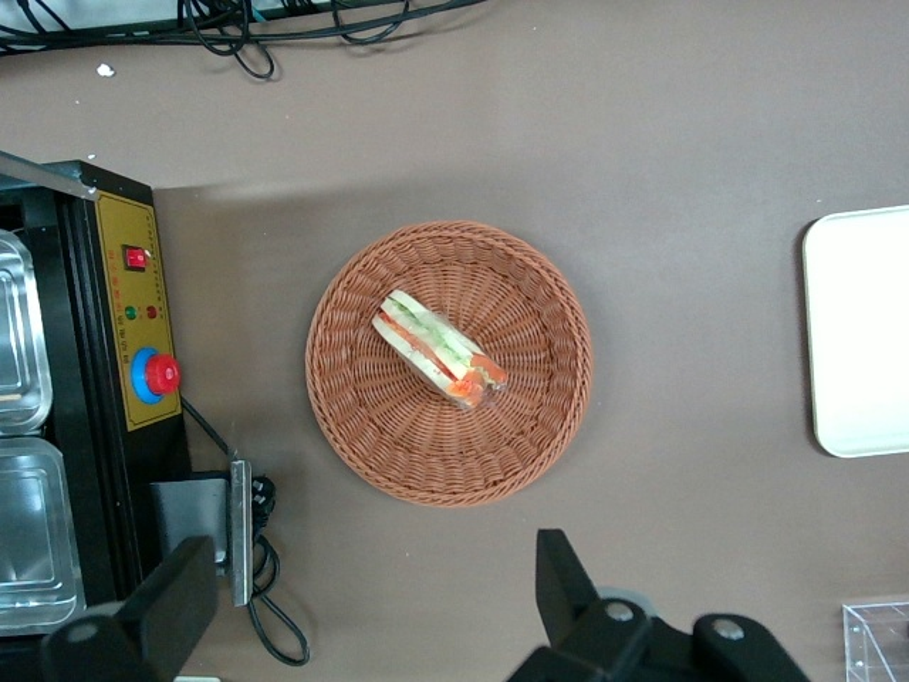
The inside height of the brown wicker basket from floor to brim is 4.5 centimeters.
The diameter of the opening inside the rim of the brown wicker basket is 27.5 centimeters.
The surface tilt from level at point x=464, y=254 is 58 deg.
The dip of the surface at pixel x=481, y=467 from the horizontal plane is 45 deg.
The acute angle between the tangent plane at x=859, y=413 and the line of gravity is 89 deg.
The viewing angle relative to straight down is 5 deg.
